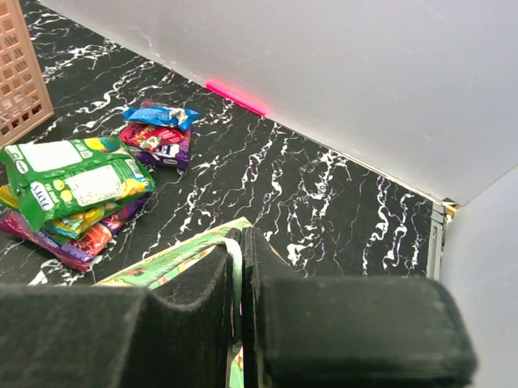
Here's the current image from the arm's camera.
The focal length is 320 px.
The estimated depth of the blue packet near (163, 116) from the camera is 54 centimeters.
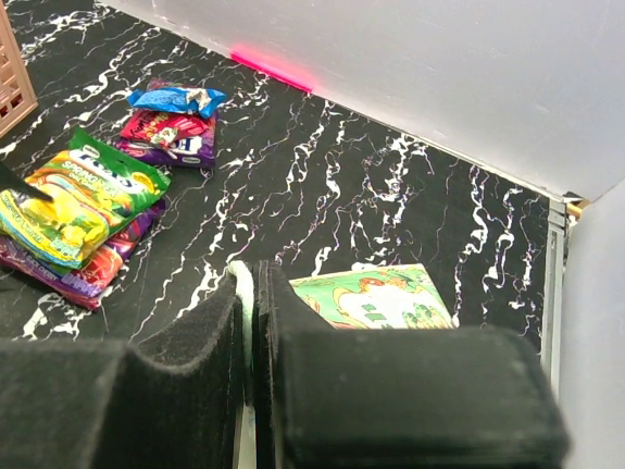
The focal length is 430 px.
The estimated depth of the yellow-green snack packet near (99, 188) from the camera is 46 centimeters.
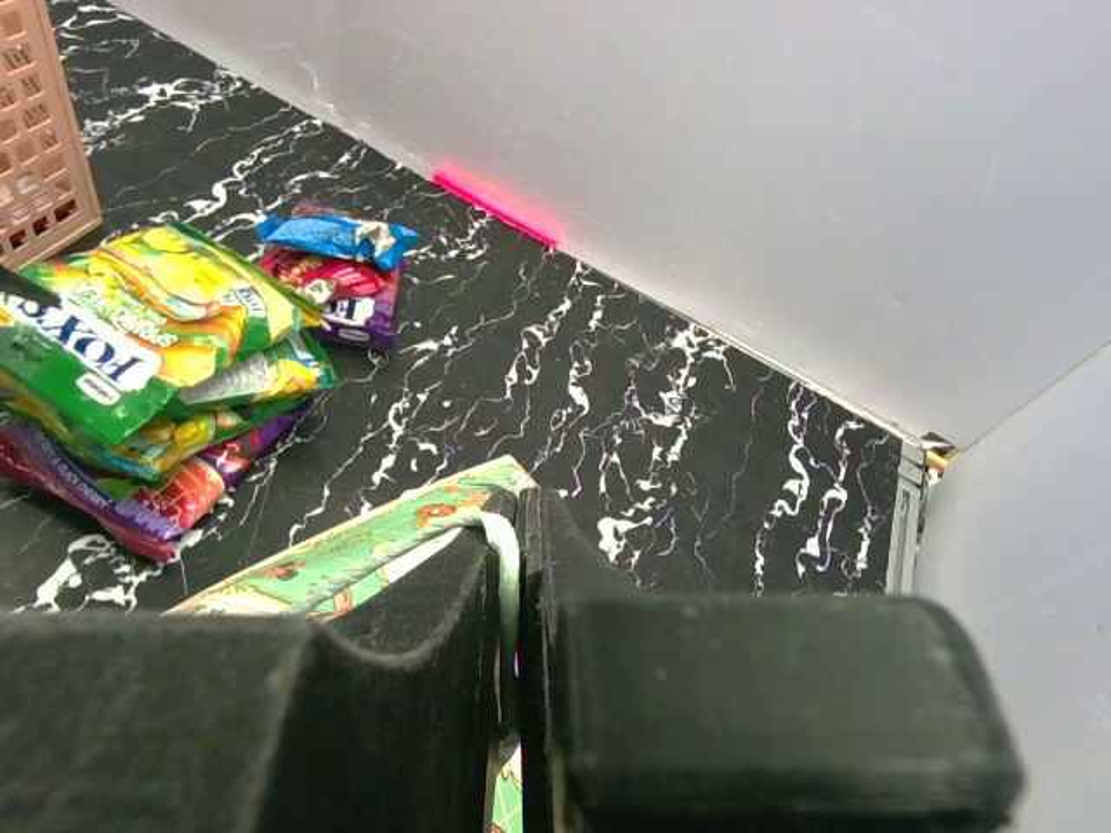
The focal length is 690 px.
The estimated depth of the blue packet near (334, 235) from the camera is 54 centimeters.
